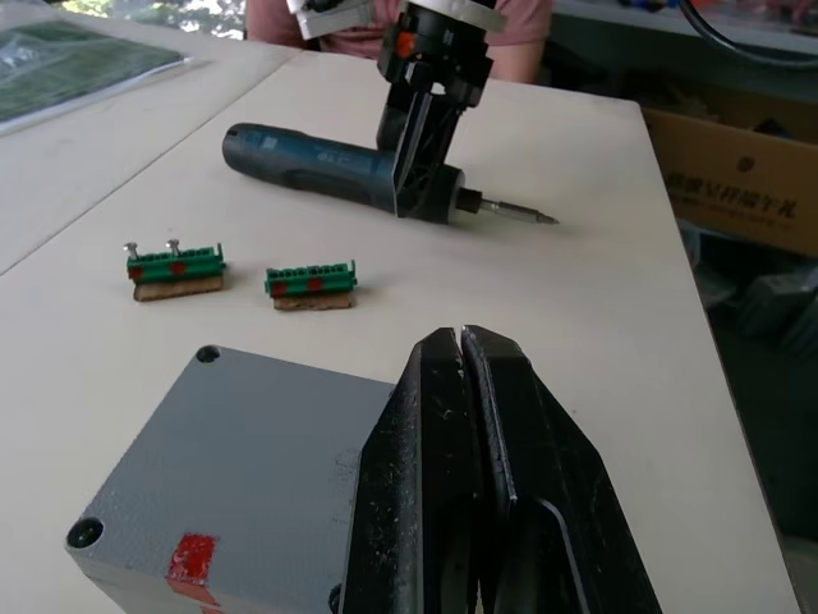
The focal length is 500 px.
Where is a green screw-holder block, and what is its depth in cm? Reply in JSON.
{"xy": [330, 278], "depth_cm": 26.2}
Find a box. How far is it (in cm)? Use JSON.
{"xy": [771, 207], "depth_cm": 123.7}
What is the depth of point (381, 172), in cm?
30.7
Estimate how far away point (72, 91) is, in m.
0.42
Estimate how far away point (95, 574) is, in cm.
12.0
